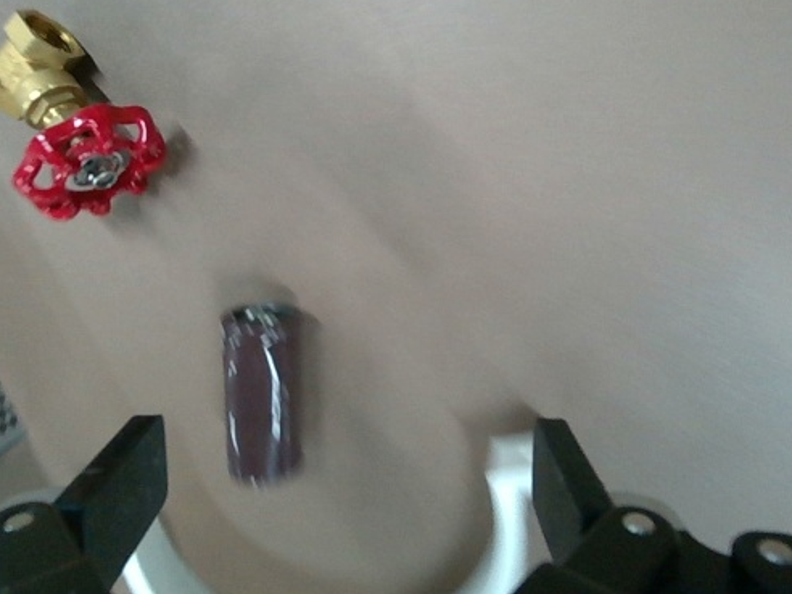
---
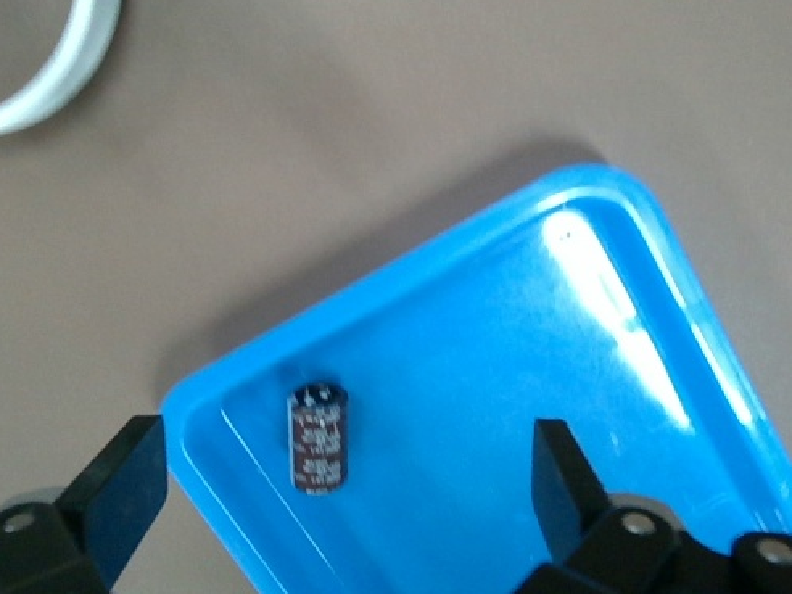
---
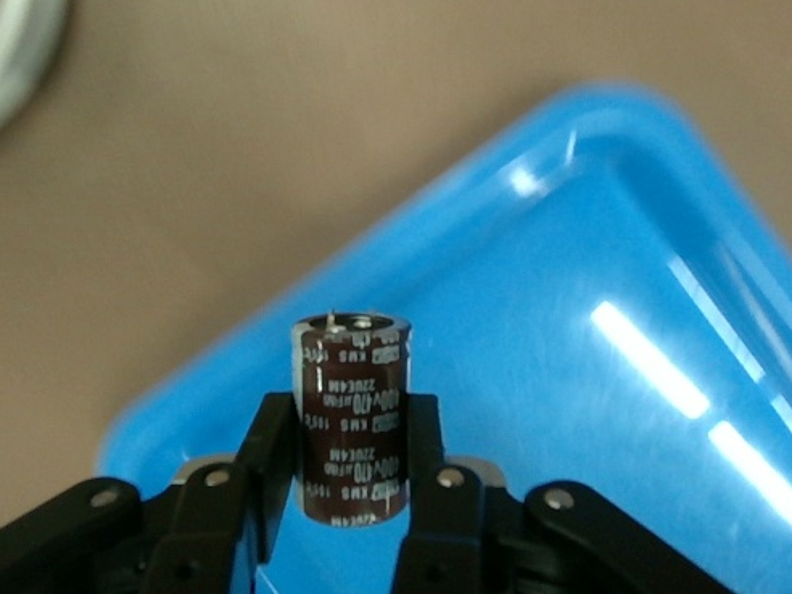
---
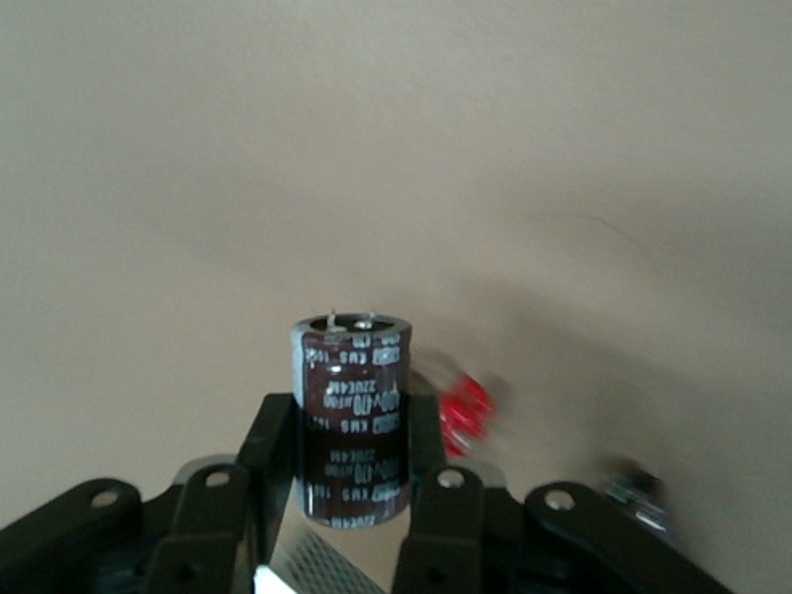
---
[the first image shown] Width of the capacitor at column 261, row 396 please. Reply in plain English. Looks like 2.9 cm.
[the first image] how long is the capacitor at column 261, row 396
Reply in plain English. close to 6.6 cm
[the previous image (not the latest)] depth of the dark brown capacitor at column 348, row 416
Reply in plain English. It's roughly 14.1 cm from the lens.
